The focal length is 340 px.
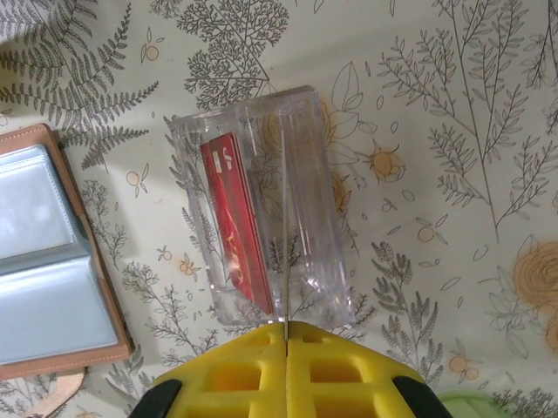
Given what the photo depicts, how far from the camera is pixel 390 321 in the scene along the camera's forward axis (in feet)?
0.696

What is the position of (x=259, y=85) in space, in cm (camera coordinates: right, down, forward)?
(-1.2, -6.9, 18.9)

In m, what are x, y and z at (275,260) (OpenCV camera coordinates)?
(-0.003, 0.032, 0.207)

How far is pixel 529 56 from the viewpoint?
0.175m

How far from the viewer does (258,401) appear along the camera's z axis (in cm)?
5.7

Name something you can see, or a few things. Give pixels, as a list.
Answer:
- clear plastic box [318, 200]

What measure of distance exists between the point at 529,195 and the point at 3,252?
1.044 feet

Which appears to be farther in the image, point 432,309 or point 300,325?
point 432,309

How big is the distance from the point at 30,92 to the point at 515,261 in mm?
305

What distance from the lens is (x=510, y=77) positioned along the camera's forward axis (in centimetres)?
17.7

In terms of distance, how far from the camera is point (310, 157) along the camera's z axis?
0.636 ft

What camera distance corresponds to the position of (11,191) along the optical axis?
0.203m

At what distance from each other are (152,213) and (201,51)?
100 mm

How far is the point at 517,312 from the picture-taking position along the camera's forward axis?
0.669 feet

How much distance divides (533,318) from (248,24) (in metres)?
0.239

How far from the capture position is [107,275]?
0.732 ft

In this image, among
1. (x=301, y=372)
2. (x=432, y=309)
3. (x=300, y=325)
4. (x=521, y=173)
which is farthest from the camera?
(x=432, y=309)
